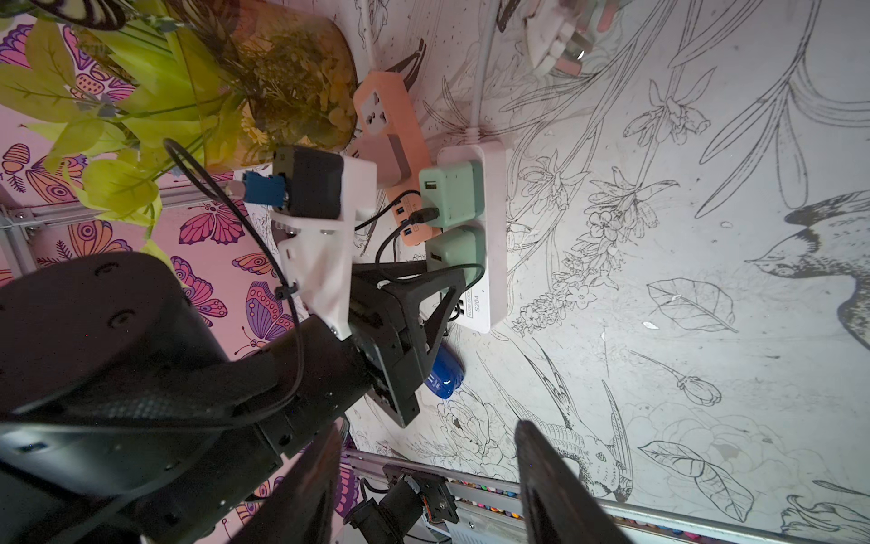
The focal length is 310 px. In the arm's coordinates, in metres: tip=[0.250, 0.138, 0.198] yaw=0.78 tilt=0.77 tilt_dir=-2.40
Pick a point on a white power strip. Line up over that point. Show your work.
White power strip: pixel (485, 299)
Going straight down, the gripper lands at: (617, 256)
Offset right in the image ≈ -0.085 m
Offset up in the image ≈ -0.053 m
Image right, in the arm's axes = (cos(yaw), sin(yaw)) = (cos(0.78), sin(0.78)) = (0.711, 0.703)
Image up, in the arm's axes = (-sin(yaw), cos(yaw)) = (-0.703, 0.711)
Move = offset right × image right + offset up × image up = -0.085 × (0.711, 0.703) + (-0.053) × (-0.703, 0.711) = (-0.023, -0.097) m
Goal = tip + move = (0.250, 0.138) + (-0.023, -0.097) = (0.227, 0.041) m
Distance to move = √((-0.023)² + (-0.097)²) = 0.100 m
Lined up to begin with (within 0.02 m)? 0.100 ≥ 0.02, so no
